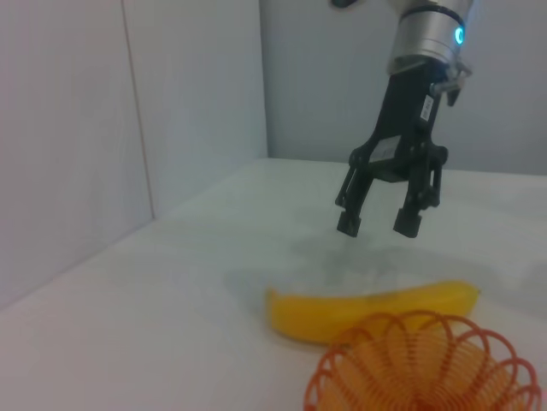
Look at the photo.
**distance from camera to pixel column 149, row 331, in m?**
about 0.459 m

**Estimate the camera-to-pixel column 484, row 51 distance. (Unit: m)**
about 0.831 m

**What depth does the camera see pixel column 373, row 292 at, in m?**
about 0.501 m

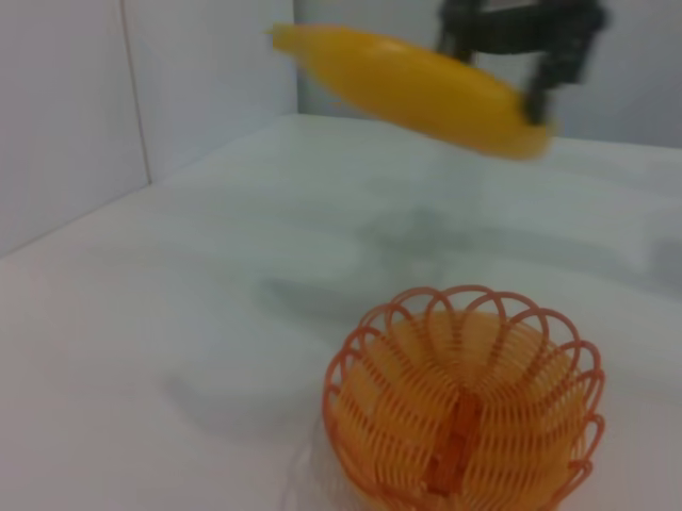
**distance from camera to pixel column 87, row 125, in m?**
about 0.606 m

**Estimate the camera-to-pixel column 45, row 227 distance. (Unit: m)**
about 0.581 m

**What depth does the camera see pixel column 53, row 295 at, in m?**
about 0.488 m

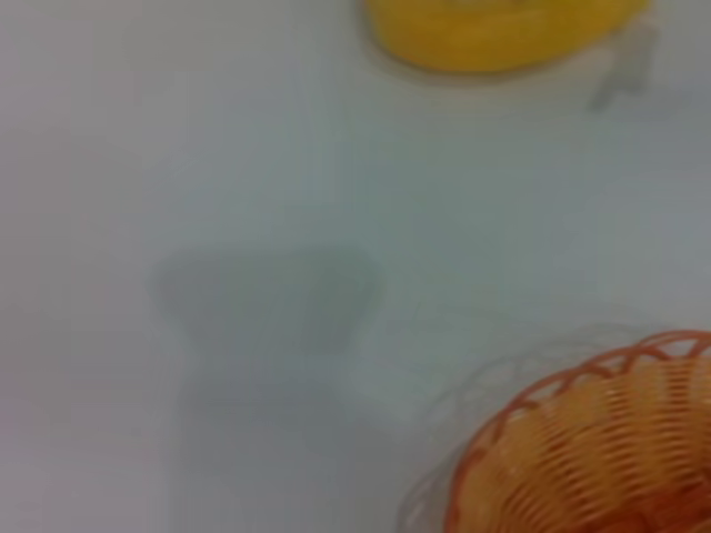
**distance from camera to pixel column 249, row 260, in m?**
about 0.348 m

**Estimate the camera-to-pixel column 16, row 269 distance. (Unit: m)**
about 0.349 m

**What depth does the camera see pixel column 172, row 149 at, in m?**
about 0.381 m

